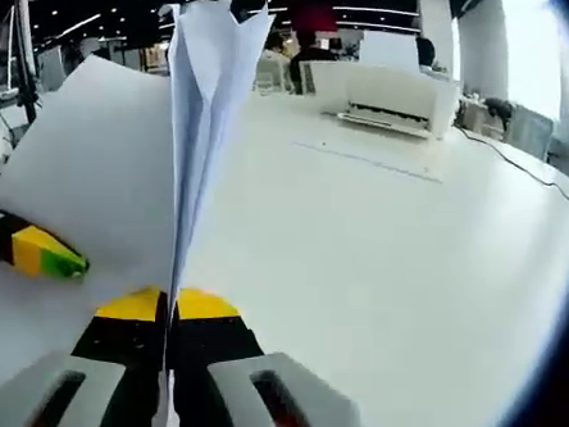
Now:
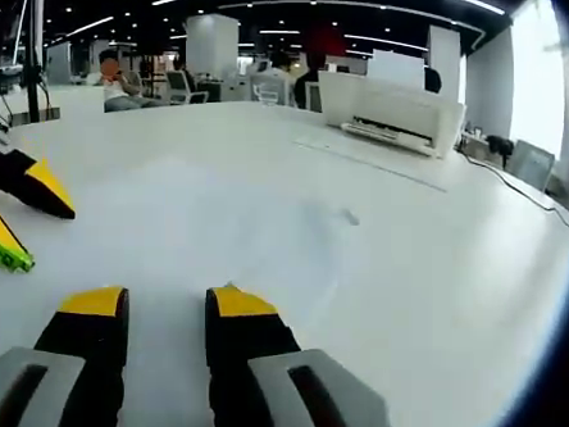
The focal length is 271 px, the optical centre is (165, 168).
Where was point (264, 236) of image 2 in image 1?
[264, 260]
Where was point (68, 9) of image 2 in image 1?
[54, 12]
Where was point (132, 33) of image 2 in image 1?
[121, 28]
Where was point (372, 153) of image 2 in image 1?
[368, 144]
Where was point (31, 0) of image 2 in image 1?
[17, 21]
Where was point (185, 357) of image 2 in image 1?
hidden
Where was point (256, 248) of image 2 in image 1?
[257, 273]
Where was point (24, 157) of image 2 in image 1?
moved
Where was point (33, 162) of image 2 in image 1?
moved
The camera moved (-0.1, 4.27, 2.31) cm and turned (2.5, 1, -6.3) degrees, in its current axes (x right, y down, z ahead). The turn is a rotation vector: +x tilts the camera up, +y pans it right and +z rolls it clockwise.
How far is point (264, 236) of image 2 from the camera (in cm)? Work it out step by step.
Same point in image 1: (264, 260)
Lens distortion: too large to triangulate
Depth by eye ≈ 16.7 cm
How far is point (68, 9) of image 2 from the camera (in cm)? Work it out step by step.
Same point in image 1: (54, 12)
Lens distortion: too large to triangulate
Depth by eye ≈ 459.8 cm
